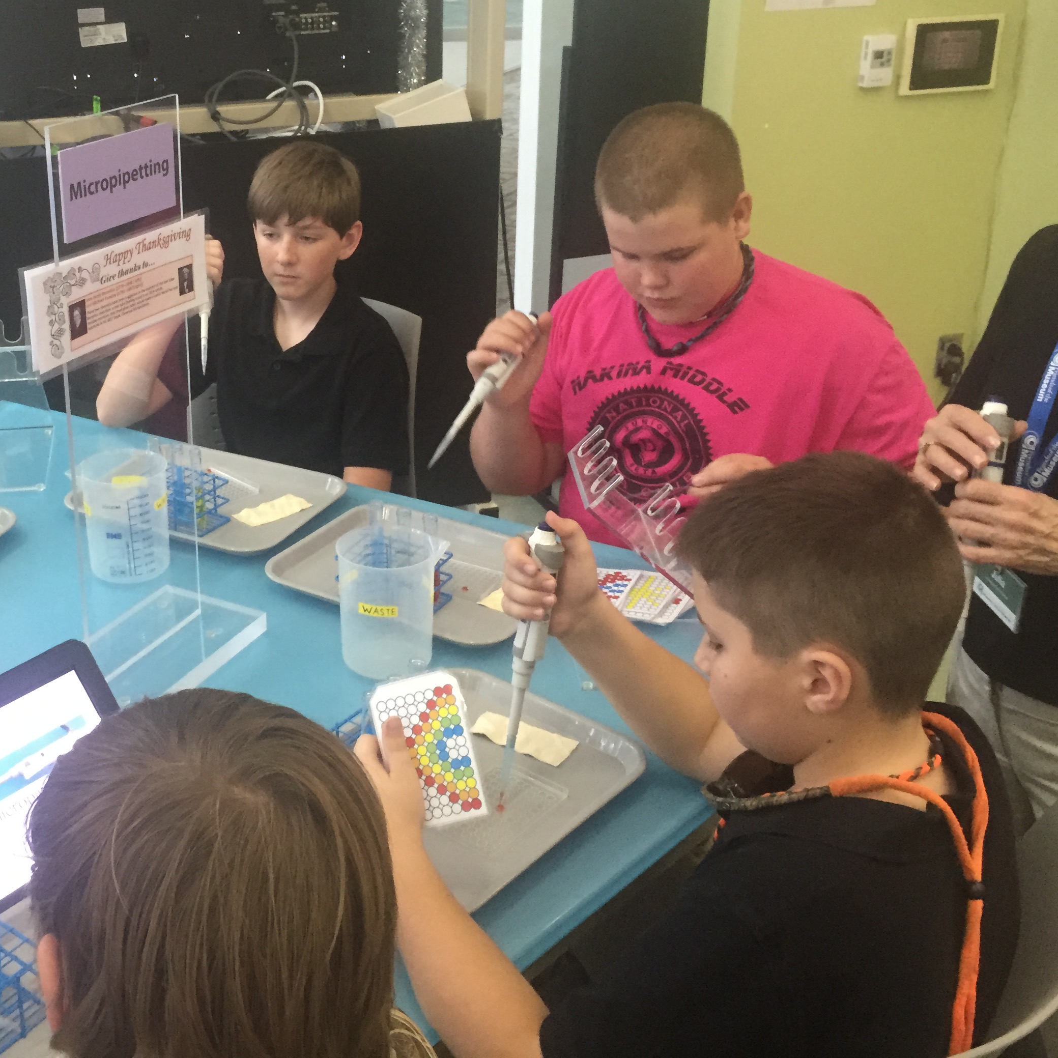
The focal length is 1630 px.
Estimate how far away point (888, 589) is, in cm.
116.3
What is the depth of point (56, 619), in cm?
159.5
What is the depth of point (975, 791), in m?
1.173
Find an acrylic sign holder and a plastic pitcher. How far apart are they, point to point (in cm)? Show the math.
Acrylic sign holder: pixel (193, 495), depth ≈ 165.0 cm
Plastic pitcher: pixel (385, 600), depth ≈ 148.6 cm
Offset across the image ≈ 20.7 cm
Depth offset = 165.0 − 148.6 = 16.4 cm
Total distance = √(offset across the image² + depth offset²) = √(20.7² + 16.4²) = 26.4 cm
